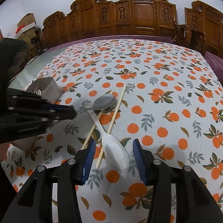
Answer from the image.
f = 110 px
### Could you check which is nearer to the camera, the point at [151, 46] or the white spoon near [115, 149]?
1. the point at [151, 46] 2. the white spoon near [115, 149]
2

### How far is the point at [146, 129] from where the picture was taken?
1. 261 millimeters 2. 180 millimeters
2

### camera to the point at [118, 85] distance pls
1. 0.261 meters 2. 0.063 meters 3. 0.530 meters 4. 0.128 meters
1

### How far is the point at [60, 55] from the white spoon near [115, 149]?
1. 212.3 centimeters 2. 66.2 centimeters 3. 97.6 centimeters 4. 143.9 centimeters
2

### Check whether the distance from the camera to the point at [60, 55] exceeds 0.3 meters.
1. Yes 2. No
1

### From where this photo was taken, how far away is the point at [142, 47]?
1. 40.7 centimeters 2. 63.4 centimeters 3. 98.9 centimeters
1

